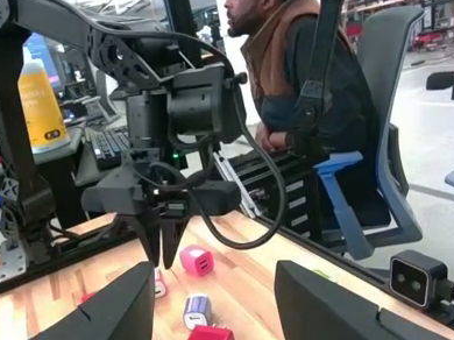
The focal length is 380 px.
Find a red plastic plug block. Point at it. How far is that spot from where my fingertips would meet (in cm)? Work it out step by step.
Where the fingertips would meet: pixel (217, 274), depth ≈ 11.0 cm
Red plastic plug block: pixel (196, 257), depth ≈ 54.9 cm
Forward = object depth - fingertip depth = 54.9 - 11.0 = 43.9 cm
Right of the fingertips ≈ 1.0 cm
Down from the fingertips ≈ 5.2 cm
Straight-line distance = √(forward² + right² + down²) = √(43.9² + 1.0² + 5.2²) = 44.2 cm
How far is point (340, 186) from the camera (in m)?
1.155
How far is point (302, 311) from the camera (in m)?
0.087
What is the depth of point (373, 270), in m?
0.472
